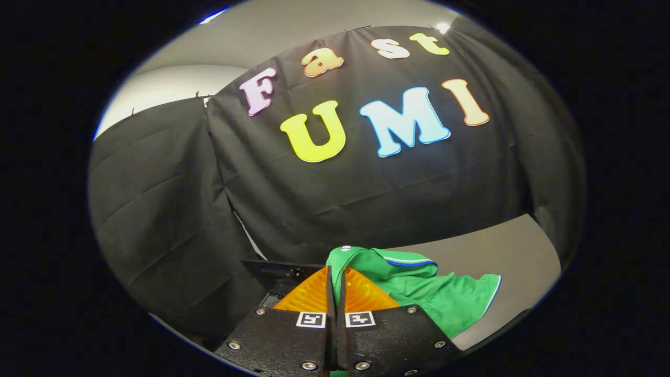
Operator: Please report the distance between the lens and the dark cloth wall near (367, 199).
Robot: about 84.4 centimetres
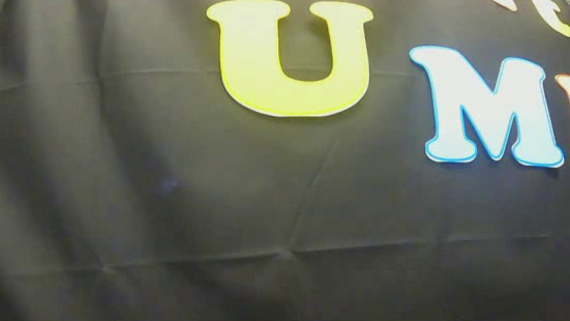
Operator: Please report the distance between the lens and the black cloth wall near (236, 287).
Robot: about 53.8 centimetres
